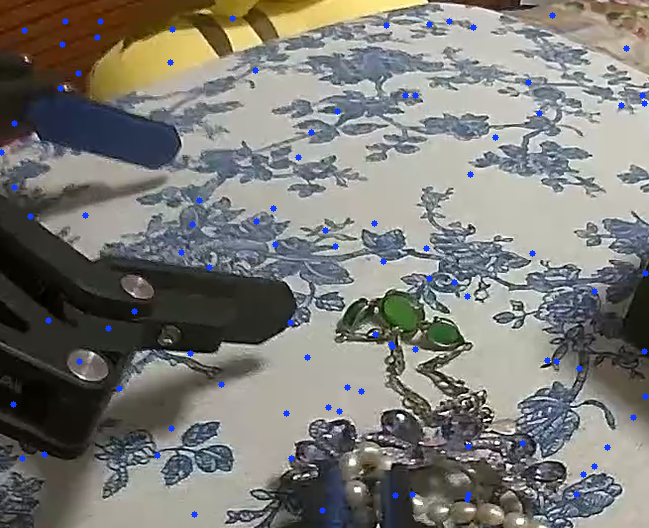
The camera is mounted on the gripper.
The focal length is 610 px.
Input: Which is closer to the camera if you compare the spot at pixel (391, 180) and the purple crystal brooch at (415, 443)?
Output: Looks like the purple crystal brooch at (415, 443).
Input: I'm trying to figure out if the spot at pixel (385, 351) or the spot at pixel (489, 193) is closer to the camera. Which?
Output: The closer one is the spot at pixel (385, 351).
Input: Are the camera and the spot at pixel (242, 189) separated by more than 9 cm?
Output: yes
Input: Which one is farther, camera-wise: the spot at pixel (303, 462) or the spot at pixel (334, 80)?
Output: Farther: the spot at pixel (334, 80)
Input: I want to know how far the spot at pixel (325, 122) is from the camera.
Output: Its depth is about 27.0 cm.
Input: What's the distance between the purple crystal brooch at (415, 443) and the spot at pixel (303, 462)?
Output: Approximately 2.9 cm.
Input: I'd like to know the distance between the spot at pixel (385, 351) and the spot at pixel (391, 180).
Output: Straight line: 8.6 cm.
